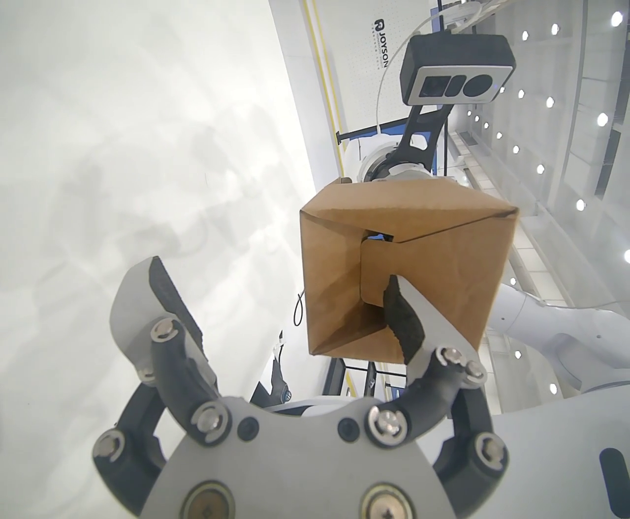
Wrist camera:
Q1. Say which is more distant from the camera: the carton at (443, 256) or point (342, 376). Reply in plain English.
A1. That would be point (342, 376).

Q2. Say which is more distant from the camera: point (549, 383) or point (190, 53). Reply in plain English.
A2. That would be point (549, 383).

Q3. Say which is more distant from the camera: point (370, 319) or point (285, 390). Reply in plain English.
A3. That would be point (285, 390).

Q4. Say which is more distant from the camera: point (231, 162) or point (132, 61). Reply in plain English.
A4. That would be point (231, 162).

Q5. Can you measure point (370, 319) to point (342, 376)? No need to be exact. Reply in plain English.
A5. It comes to 259 centimetres.

